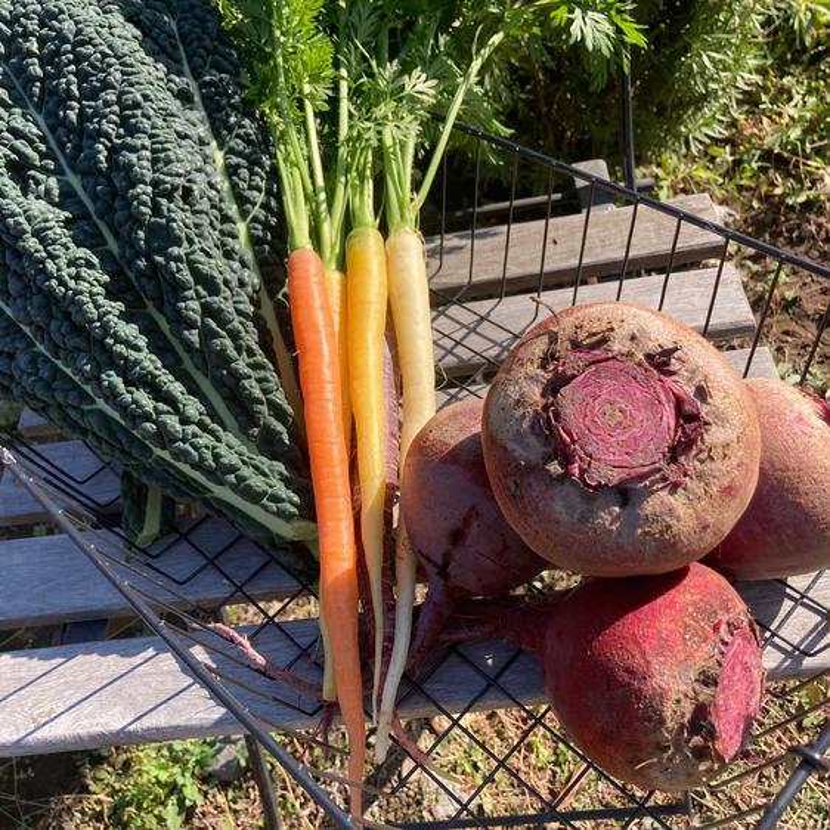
Q: Camera-wise, the orange carrot @ column 328, row 495 or the red beet @ column 646, row 672, which is closer?
A: The closer one is the red beet.
Q: Say the depth of the cut beet top @ column 621, row 442. Use metres.
A: It's 0.440 m away.
Q: How much distance separates the camera from the spot at column 790, row 550, in metres?
A: Its depth is about 0.497 m.
Q: Between the red beet @ column 646, row 672 and the spot at column 197, row 282, what's the distance, in metres?
A: About 0.230 m, straight-line.
Q: Tell me the distance from the viewpoint to the spot at column 197, row 282. Use metres.
A: Somewhere near 0.525 m.
Q: What distance separates the spot at column 411, row 259 from the camera, in metres?
A: It's about 0.574 m away.
Q: How far is it from the cut beet top @ column 621, row 442 over to the orange carrot @ column 328, row 495, in metres?
A: Best guess: 0.139 m.
Q: What depth does the camera see the spot at column 409, row 337 at, in metres?
A: Approximately 0.571 m.
